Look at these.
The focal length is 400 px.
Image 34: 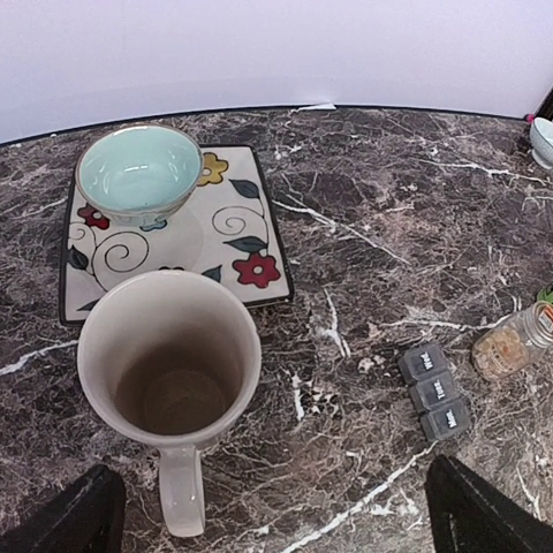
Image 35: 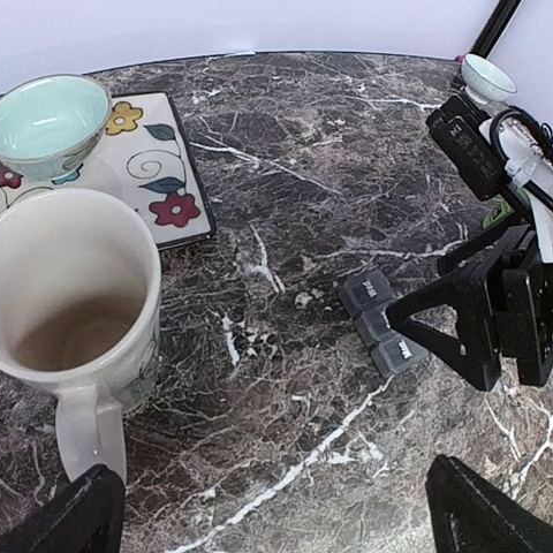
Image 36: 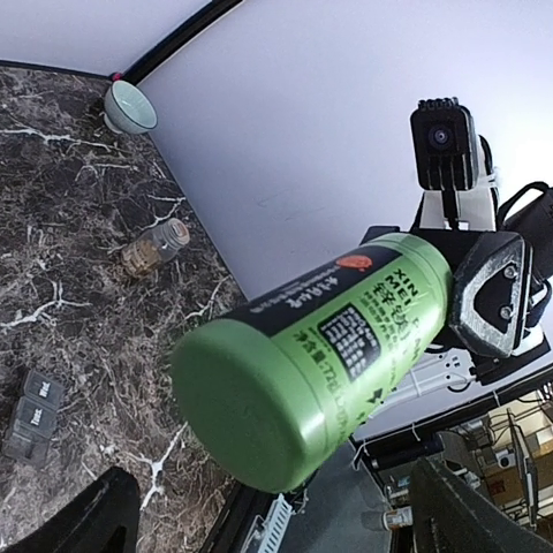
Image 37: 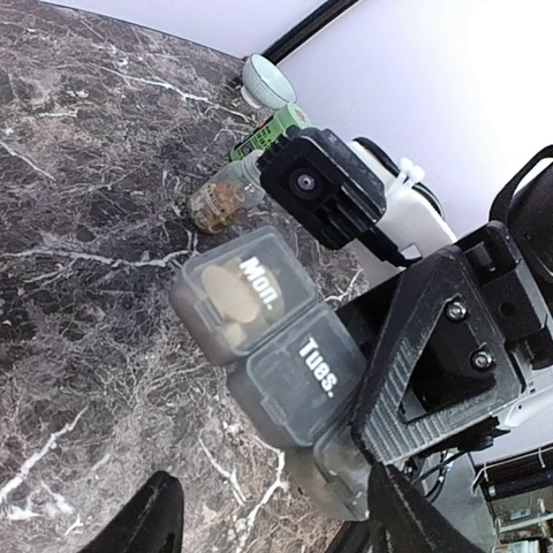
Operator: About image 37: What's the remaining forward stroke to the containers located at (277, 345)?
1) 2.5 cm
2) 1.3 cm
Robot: 1
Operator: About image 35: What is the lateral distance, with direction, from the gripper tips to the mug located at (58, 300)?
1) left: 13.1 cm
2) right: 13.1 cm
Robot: 1
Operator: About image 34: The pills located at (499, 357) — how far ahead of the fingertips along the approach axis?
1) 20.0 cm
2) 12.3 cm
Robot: 1
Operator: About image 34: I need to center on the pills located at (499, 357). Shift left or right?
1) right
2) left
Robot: 1
